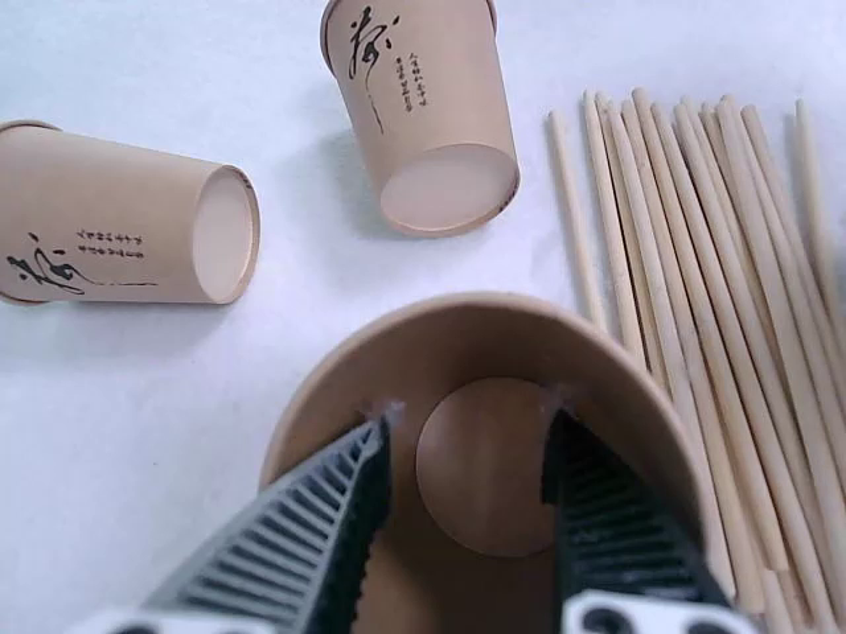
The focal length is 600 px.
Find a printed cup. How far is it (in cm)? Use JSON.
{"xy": [423, 93], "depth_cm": 20.2}
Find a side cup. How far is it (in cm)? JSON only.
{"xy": [107, 238], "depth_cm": 20.7}
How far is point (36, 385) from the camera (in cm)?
24.5
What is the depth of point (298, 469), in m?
0.108
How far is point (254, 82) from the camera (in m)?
0.325
